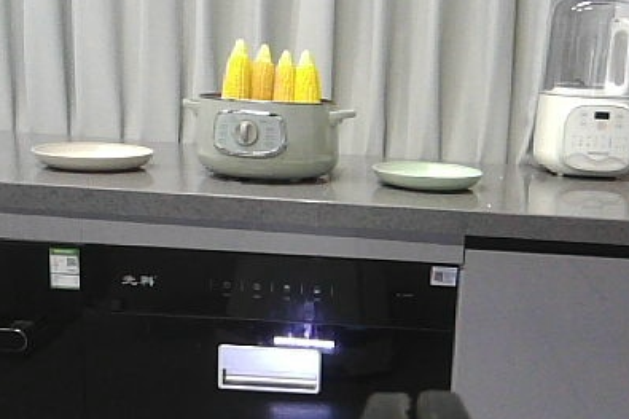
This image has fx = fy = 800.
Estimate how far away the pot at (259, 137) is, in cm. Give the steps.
True span ≈ 23.3 cm
Endpoints: (196, 134), (336, 142)
Span in the image = √((336 − 196)² + (142 − 134)²) = 140 px
Depth = focal length × true span ÷ span in the image = 800 × 23.3 ÷ 140 = 133.1 cm
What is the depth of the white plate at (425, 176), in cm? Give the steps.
True span ≈ 17.7 cm
Endpoints: (378, 176), (481, 176)
Span in the image = 481 − 378 = 103 px
Depth = focal length × true span ÷ span in the image = 800 × 17.7 ÷ 103 = 137.5 cm
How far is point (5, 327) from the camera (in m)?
1.252
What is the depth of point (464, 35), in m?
1.788
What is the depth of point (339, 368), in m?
1.287
